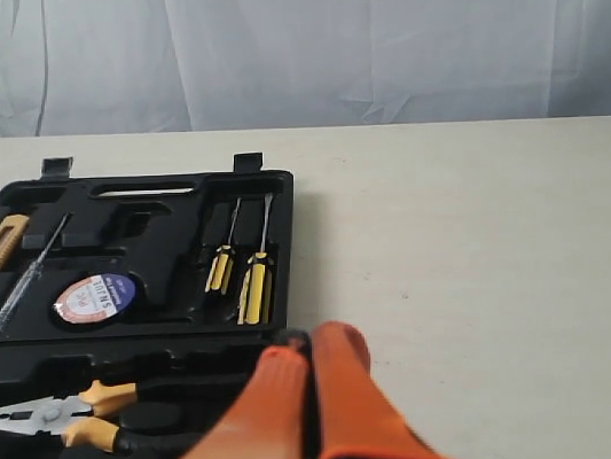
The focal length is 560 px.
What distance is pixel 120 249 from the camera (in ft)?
1.524

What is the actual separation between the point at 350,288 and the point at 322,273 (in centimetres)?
2.8

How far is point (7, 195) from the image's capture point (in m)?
0.533

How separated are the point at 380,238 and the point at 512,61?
0.354m

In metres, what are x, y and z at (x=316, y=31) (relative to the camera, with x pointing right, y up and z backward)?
(0.014, 0.245, -0.698)

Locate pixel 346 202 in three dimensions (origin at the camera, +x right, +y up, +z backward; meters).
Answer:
(0.038, 0.025, -0.513)

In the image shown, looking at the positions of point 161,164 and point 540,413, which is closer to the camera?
point 540,413

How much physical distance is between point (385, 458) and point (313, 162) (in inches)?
20.60

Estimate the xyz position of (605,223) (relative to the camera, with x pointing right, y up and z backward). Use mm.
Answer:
(243, 5, -456)

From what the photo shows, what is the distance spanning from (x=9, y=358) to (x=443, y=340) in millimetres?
270

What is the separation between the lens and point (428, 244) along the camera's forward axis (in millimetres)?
448

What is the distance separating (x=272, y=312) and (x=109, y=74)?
512 mm

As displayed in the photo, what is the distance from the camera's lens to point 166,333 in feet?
1.186

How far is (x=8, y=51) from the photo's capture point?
2.479 feet

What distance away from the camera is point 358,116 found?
0.750 meters

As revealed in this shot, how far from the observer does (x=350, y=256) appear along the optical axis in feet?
1.452

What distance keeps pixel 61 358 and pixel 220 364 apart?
0.326 feet

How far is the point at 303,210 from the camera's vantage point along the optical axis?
50.6 cm

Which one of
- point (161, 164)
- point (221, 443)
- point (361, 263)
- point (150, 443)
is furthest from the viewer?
point (161, 164)

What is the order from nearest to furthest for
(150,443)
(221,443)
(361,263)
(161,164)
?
(221,443)
(150,443)
(361,263)
(161,164)

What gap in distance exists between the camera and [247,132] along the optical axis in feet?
2.172

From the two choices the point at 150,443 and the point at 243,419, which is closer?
the point at 243,419
